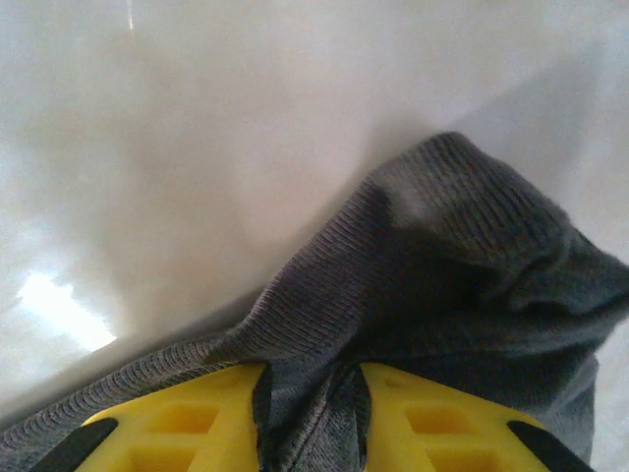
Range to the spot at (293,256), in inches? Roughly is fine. 3
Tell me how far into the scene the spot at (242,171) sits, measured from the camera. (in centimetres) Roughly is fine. 7
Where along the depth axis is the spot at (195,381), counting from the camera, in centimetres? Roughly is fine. 8
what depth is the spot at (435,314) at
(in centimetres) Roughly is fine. 9
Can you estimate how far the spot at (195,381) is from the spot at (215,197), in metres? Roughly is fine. 0.04
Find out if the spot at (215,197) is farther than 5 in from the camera No.
